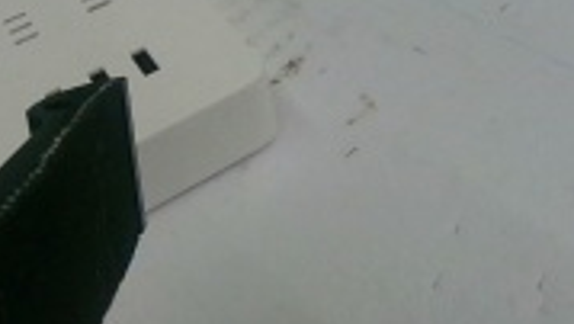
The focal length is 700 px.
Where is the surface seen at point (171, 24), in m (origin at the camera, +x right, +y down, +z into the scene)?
(-0.036, -0.044, 0.226)

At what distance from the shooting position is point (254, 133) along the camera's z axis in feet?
0.717

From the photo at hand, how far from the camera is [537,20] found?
9.85 inches

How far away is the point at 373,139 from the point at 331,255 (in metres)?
0.044

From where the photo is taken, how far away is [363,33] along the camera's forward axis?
0.842ft

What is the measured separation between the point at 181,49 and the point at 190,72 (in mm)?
11

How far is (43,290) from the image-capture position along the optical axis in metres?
0.084

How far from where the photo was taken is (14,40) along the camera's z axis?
0.230 metres

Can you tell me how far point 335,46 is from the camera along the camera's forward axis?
25.4 cm

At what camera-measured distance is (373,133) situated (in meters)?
0.227

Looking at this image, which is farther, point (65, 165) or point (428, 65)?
point (428, 65)

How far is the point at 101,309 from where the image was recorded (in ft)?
0.326

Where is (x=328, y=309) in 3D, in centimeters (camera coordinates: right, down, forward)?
(1.2, 4.0, 19.1)

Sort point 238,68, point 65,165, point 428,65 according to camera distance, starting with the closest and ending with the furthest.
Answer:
point 65,165 → point 238,68 → point 428,65

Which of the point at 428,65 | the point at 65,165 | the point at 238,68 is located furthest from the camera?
the point at 428,65

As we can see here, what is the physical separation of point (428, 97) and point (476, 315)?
8.0 centimetres

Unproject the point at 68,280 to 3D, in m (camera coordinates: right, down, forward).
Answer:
(-0.027, 0.015, 0.090)

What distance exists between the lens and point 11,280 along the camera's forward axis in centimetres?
7.8

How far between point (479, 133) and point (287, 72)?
0.234 ft

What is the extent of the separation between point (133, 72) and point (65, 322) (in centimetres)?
13.5

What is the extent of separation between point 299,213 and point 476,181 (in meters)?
0.055
